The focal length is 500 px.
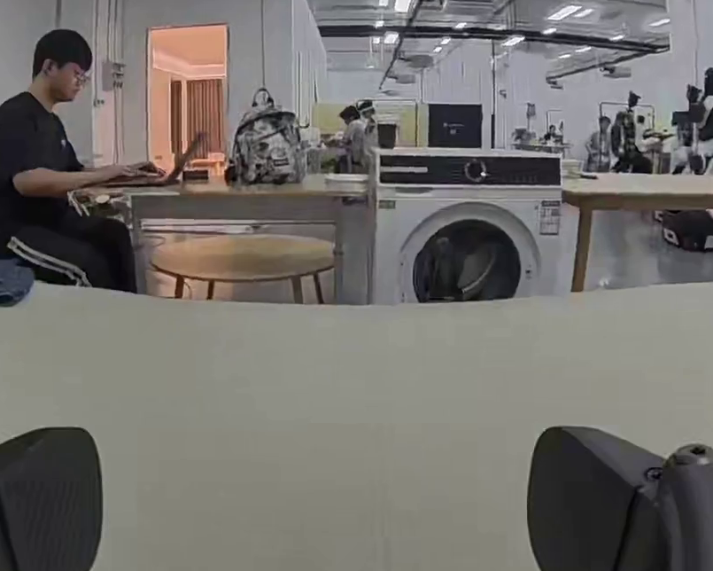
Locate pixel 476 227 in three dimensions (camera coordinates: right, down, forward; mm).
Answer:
(379, -174, 1550)

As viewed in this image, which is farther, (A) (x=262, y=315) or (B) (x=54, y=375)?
(A) (x=262, y=315)

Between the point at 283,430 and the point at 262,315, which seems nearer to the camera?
the point at 283,430

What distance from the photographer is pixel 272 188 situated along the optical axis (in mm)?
1591

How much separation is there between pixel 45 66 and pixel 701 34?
23.447 ft

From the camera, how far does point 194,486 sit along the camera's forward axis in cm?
46.6

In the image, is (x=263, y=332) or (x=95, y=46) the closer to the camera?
(x=263, y=332)

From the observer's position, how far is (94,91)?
5.254 m

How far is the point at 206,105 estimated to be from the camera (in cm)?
659.2

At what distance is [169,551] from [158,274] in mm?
1612

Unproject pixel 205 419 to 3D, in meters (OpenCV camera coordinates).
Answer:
(-0.179, 0.168, 0.587)

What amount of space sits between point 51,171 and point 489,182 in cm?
141.6

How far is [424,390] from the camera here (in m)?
0.685

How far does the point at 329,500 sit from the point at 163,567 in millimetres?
169

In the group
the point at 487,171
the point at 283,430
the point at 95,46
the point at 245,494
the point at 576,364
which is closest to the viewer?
the point at 245,494

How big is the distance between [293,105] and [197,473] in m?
6.307

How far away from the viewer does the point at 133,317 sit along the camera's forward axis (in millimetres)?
880

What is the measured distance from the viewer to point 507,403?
0.645m

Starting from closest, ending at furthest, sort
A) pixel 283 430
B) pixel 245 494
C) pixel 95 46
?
1. pixel 245 494
2. pixel 283 430
3. pixel 95 46

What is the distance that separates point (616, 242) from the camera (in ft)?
15.171

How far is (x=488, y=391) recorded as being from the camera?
26.73 inches

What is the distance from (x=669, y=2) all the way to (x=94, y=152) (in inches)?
315.52

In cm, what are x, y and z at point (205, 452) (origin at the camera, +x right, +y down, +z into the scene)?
(-15.9, 18.7, 52.1)
